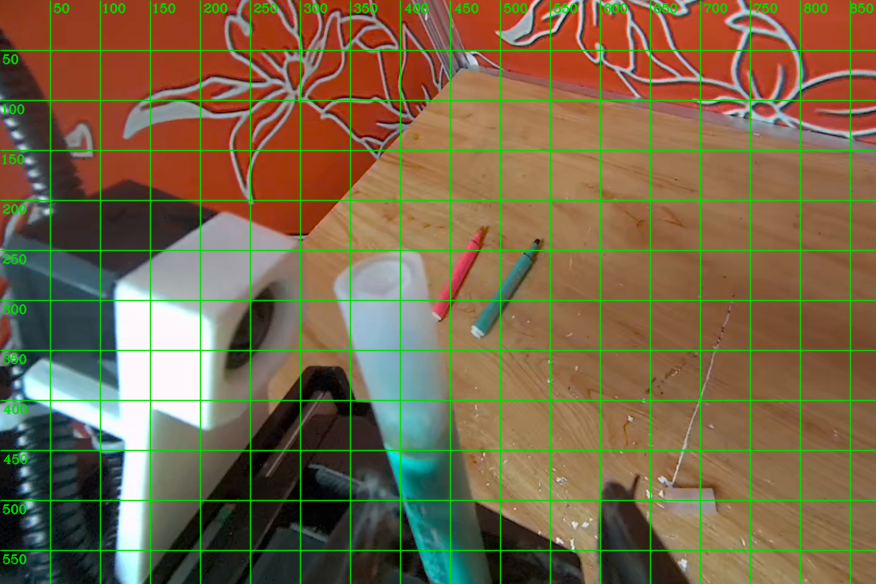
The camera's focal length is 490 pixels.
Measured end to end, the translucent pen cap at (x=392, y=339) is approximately 4 cm.
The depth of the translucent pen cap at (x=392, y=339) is 9 cm.
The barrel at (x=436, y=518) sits 10 cm from the camera.
